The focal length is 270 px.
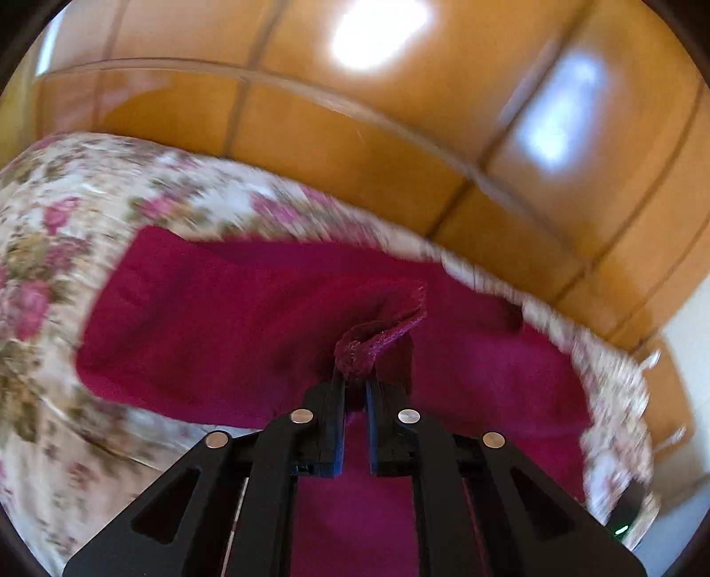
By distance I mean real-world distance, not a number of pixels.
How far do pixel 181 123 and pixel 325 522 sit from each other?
56.5 cm

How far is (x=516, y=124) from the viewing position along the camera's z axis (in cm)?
31.1

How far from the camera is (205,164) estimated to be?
1.025 feet

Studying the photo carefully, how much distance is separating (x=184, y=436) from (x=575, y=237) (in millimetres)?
684

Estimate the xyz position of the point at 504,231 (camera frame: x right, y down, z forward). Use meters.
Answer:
(0.283, -0.124, 0.453)

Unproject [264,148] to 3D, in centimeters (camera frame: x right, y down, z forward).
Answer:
(-14.7, -24.3, 38.5)

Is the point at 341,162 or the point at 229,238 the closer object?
the point at 229,238

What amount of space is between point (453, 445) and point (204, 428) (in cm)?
14.2

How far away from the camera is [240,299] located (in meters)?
0.17

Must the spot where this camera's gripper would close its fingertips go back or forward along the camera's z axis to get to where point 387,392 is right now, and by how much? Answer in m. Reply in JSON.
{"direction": "back", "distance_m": 0.043}

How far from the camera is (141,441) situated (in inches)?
4.62

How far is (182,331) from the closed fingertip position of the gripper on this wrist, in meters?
0.11

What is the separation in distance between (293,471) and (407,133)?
42.7 centimetres

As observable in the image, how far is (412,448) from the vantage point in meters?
0.07

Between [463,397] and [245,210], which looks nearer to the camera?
[463,397]

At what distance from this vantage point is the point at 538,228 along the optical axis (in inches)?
17.14

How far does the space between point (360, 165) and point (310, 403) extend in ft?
1.32

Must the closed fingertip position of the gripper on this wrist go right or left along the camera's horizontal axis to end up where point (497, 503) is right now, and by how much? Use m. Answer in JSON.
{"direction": "right", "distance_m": 0.032}

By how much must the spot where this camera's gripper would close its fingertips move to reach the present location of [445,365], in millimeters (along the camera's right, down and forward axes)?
(85, 29, 110)

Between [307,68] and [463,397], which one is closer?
[463,397]

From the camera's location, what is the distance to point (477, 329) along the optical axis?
0.951ft

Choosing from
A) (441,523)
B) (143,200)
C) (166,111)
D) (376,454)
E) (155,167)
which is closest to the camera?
(441,523)

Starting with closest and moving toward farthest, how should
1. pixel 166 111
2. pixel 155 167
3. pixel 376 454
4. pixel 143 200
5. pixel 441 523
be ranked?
pixel 441 523 → pixel 376 454 → pixel 143 200 → pixel 155 167 → pixel 166 111

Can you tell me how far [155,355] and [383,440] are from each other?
139mm

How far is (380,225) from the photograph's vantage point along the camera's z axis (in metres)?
0.39

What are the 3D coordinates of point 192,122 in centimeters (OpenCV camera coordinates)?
(-28.0, -30.1, 34.0)

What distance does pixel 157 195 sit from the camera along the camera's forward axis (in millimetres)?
236
